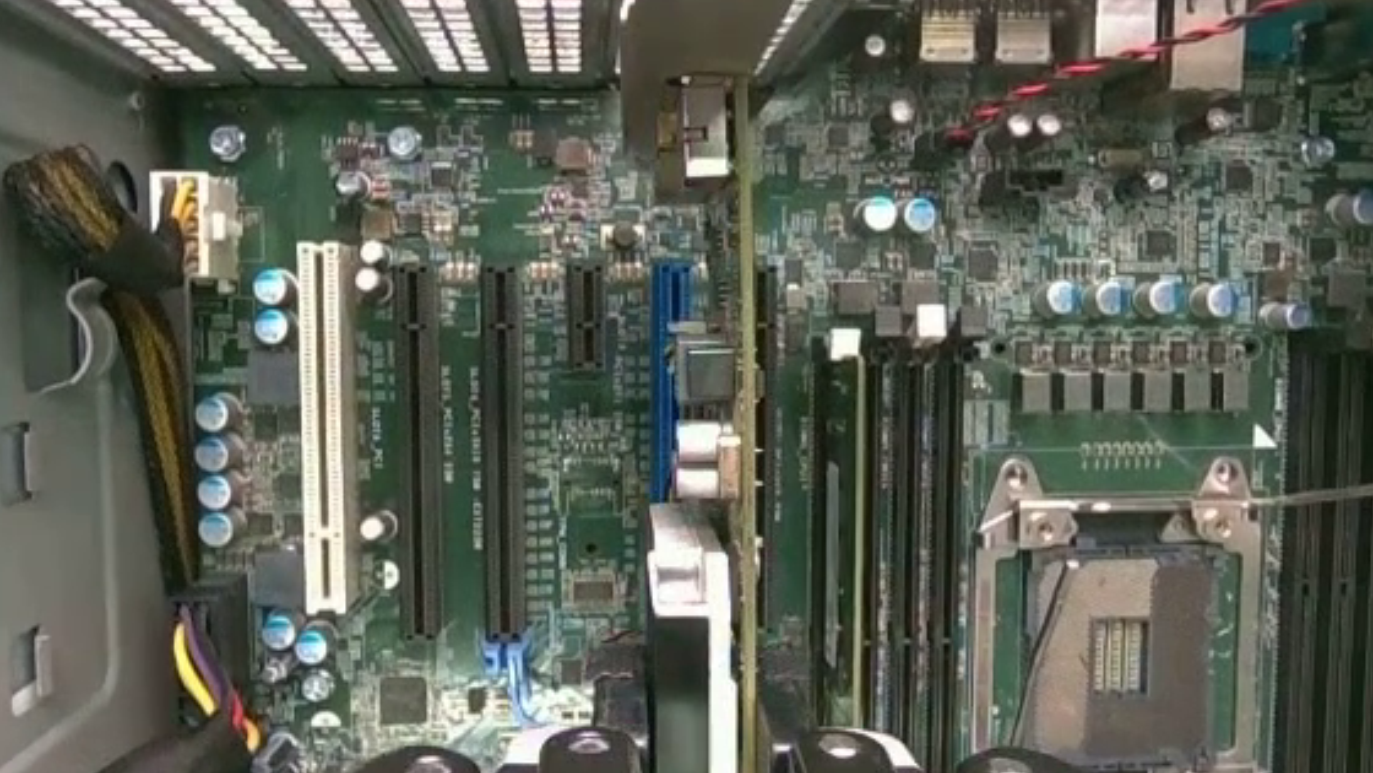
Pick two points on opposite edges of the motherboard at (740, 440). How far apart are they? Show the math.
Real size: about 27.0 cm
Edges: (202, 468), (1287, 413)
Apparent size = sqrt((1287 - 202)^2 + (468 - 413)^2) = 1086 px
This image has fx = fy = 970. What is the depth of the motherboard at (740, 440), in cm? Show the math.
Distance from the camera = focal length * real size / apparent size = 970 * 27.0 / 1086 = 24.1 cm
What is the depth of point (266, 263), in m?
0.230
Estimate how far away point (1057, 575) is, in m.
0.243
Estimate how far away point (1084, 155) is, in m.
0.240
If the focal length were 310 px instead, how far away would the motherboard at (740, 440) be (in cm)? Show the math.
Distance from the camera = focal length * real size / apparent size = 310 * 27.0 / 1086 = 7.7 cm
